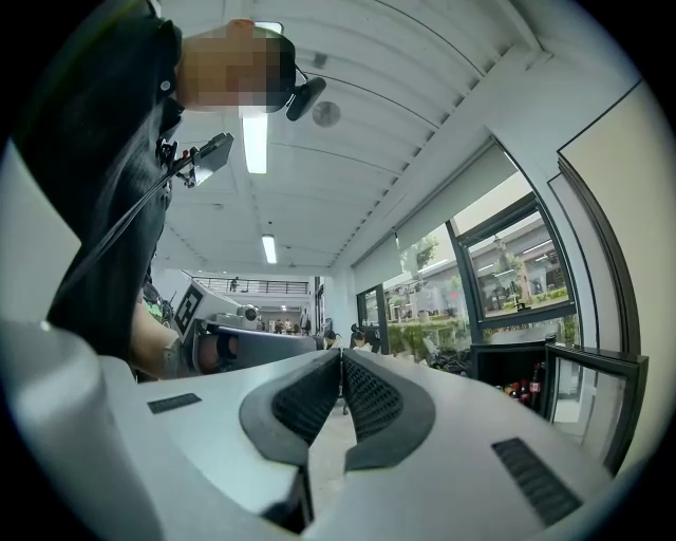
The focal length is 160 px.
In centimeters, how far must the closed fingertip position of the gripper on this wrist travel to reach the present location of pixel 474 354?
86.1

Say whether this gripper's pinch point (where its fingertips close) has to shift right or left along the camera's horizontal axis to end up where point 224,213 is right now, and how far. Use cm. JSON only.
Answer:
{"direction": "left", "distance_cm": 188.2}

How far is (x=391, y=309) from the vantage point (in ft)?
8.66

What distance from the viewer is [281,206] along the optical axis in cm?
233.0

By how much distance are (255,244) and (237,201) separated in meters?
1.34

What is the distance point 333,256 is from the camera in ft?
13.58

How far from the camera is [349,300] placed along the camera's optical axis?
377.6 cm

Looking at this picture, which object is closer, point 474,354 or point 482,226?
point 474,354

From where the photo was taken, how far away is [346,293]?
12.517 feet

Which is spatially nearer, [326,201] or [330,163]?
[330,163]

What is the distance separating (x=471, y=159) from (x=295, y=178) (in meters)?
2.03

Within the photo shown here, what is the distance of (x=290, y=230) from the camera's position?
296.0cm

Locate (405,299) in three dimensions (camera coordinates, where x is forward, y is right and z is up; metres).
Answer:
(2.335, 1.005, -0.447)

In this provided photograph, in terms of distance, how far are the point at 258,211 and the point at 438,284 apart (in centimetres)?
285.8

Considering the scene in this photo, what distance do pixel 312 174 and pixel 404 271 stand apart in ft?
6.18

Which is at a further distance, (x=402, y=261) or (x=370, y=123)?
(x=402, y=261)

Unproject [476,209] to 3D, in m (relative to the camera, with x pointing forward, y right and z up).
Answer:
(1.263, 1.381, 0.611)

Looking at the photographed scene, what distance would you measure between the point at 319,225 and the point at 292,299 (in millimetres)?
2369

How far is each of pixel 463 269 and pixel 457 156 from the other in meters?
1.17

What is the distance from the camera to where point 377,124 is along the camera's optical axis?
48.77 inches

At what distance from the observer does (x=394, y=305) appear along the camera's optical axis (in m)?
2.56

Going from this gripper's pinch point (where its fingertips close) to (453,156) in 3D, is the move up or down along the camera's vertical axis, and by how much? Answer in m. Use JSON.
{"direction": "up", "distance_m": 1.215}

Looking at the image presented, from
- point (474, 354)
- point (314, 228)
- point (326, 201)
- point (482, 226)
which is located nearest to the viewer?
point (474, 354)

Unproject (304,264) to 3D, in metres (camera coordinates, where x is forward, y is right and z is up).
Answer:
(4.386, -0.965, 0.159)

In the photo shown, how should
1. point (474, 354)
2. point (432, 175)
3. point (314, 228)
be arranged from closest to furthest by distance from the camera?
1. point (474, 354)
2. point (432, 175)
3. point (314, 228)

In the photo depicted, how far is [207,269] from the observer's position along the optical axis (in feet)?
11.88

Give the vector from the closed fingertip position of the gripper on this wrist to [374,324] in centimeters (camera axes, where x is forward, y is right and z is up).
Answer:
(296.1, 70.5, -103.6)
